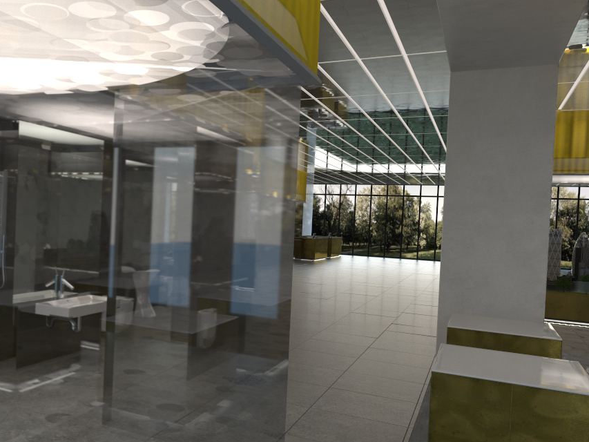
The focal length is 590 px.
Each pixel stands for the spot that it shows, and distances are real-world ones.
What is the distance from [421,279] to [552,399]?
25939mm

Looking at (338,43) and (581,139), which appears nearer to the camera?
(338,43)

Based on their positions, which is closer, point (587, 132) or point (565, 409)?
point (565, 409)

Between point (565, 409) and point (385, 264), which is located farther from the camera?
point (385, 264)

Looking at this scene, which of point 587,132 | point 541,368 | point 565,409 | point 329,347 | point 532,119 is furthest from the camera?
point 587,132

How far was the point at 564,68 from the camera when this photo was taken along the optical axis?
46.6 ft

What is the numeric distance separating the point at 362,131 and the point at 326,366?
13555 millimetres

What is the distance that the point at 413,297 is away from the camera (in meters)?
23.1

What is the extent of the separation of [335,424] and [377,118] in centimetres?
1391

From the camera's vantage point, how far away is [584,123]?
1890cm

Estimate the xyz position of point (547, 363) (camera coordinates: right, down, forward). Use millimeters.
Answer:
(2469, 1464, 6946)

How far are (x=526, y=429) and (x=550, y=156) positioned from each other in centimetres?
680

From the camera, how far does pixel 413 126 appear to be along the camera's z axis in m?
21.8

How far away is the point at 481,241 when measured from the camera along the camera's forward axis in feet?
38.9

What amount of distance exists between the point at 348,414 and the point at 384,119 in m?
13.7

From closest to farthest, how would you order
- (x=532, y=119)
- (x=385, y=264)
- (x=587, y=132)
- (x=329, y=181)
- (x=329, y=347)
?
(x=532, y=119)
(x=329, y=347)
(x=587, y=132)
(x=385, y=264)
(x=329, y=181)

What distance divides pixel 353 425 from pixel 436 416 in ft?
6.22

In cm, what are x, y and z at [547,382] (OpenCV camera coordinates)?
(216, 145, 607)

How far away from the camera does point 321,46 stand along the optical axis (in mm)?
11998

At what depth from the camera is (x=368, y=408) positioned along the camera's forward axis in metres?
8.56

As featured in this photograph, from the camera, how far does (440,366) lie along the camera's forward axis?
248 inches

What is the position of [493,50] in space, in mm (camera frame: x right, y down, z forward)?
(3033, -2708, 10674)

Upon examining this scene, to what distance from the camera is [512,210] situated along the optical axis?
11.8 meters
